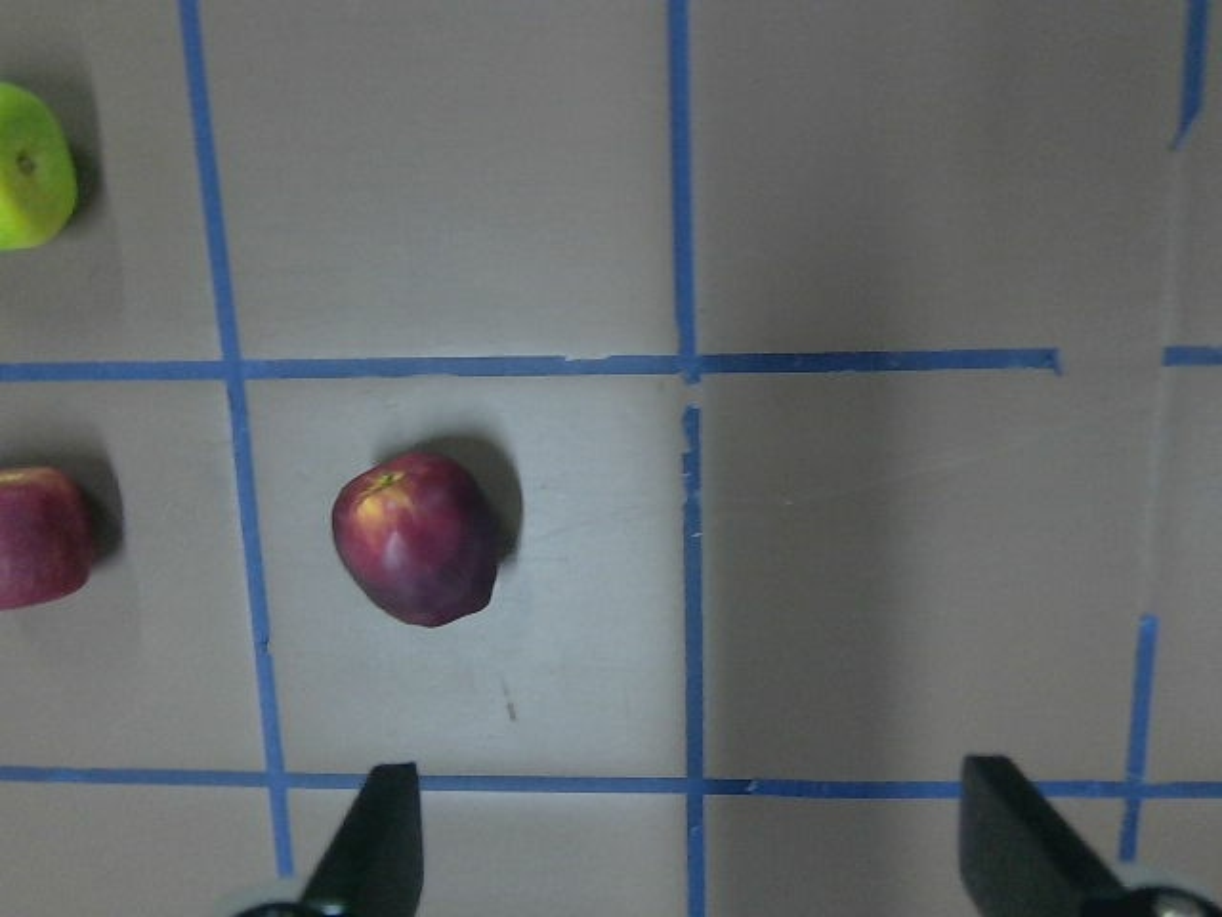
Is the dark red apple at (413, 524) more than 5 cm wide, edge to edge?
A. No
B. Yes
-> B
